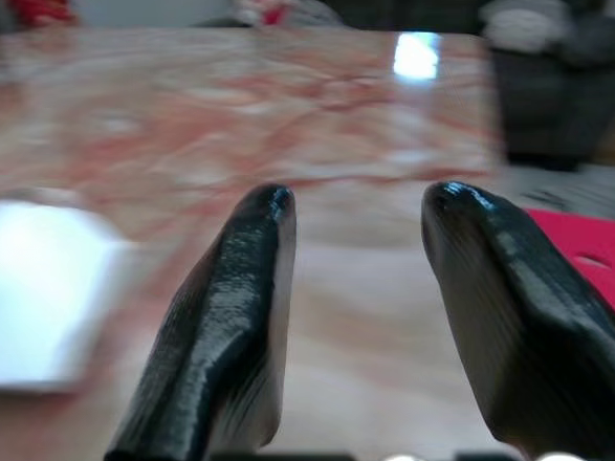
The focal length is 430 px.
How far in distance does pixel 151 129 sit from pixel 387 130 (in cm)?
19.6

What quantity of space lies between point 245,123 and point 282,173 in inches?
4.03

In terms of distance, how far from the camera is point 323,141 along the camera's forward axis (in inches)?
12.58

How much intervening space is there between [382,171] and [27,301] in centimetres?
20.5

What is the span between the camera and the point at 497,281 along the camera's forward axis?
0.065 m

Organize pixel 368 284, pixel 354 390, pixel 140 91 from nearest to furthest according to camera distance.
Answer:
pixel 354 390 < pixel 368 284 < pixel 140 91

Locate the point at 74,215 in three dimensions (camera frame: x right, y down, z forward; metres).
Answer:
(-0.111, -0.007, 0.202)

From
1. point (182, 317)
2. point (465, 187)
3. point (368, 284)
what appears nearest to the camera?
point (182, 317)

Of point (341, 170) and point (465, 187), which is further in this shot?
point (341, 170)

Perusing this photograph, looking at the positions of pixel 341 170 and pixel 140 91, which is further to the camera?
pixel 140 91

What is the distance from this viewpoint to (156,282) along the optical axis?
7.66 inches

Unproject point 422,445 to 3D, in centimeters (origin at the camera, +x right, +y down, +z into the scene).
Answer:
(3.5, 6.5, 12.8)

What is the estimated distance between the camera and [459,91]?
41.4 cm

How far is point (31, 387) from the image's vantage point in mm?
147

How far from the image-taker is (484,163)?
28.3 cm

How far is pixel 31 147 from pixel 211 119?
0.464 feet

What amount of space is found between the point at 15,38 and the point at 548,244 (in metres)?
1.006

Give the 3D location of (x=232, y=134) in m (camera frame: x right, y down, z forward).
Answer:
(-0.061, -0.077, 0.340)

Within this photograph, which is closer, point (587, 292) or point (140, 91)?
point (587, 292)

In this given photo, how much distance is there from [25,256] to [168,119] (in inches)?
8.93

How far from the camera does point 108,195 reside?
263 millimetres

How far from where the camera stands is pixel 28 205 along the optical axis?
0.645 feet

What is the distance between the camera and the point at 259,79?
1.548 feet
